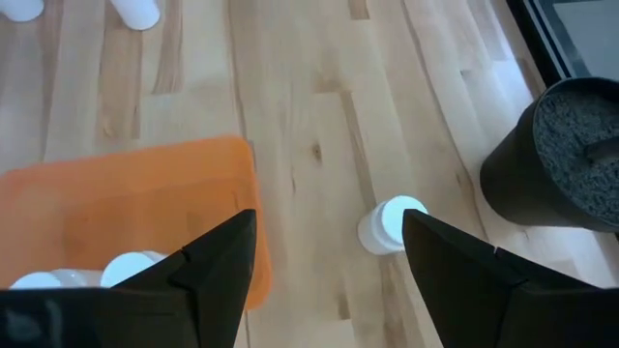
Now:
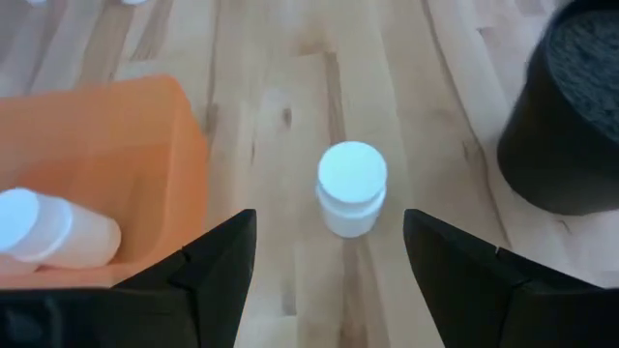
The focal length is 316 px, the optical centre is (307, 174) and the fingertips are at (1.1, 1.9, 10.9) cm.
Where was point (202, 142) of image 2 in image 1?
[253, 181]
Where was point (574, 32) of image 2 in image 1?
[543, 110]
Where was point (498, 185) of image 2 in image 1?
[481, 203]
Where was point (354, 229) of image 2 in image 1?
[386, 248]
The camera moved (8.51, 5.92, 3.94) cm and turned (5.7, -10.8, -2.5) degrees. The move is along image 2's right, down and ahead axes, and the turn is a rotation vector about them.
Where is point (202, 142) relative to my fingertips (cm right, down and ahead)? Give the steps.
Same point in image 1: (253, 181)
Lens distortion: small
With the camera's turn undone = (253, 181) rotated by (-5.7, 10.8, 2.5) degrees = (312, 211)
Parallax in x = 312 − 202 = 110 px
Pixels from centre = 312 − 307 = 5 px
Depth = (focal length × move right − pixels from centre × move ahead) ÷ parallax = (316 × 8.51 − 5 × 3.94) ÷ 110 = (2689.16 − 19.7) ÷ 110 = 2669.46 ÷ 110 = 24.3 cm
Right of the camera = (x − centre x) × depth ÷ focal length = (202 − 307) × 24.3 ÷ 316 = -8.1 cm
Down from the camera = (y − centre y) × depth ÷ focal length = (142 − 174) × 24.3 ÷ 316 = -2.5 cm
From the fingertips = (right, down, depth) − fingertips = (-8.1, -2.5, 24.3) − (1.1, 1.9, 10.9) = (-9.2, -4.4, 13.4) cm
Would closing now pinch that exact spot? no
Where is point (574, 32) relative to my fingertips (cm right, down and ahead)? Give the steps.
Same point in image 1: (543, 110)
Lens distortion: small
With the camera's turn undone = (543, 110) rotated by (-5.7, 10.8, 2.5) degrees = (650, 147)
Parallax in y = 147 − 32 = 115 px
Pixels from centre = 147 − 174 = -27 px
Depth = (focal length × move down − pixels from centre × move ahead) ÷ parallax = (316 × 5.92 − (-27) × 3.94) ÷ 115 = (1870.72 − (-106.38)) ÷ 115 = 1977.1 ÷ 115 = 17.2 cm
Right of the camera ≈ 14.8 cm
Down from the camera ≈ -7.8 cm
From the fingertips = (right, down, depth) − fingertips = (14.8, -7.8, 17.2) − (1.1, 1.9, 10.9) = (13.7, -9.7, 6.3) cm
Would closing now pinch that exact spot? no
